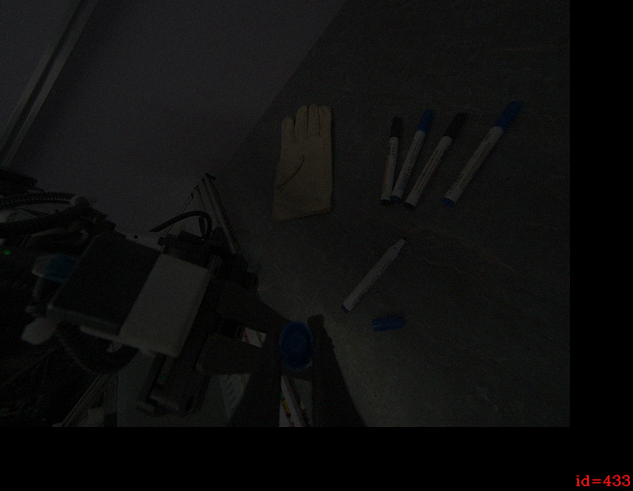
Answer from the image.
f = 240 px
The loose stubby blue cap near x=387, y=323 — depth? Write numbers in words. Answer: eleven inches
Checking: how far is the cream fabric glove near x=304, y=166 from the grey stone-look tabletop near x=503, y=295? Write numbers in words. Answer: thirteen inches
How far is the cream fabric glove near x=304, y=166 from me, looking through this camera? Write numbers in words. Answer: nineteen inches
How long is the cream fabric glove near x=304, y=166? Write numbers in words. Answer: nine inches
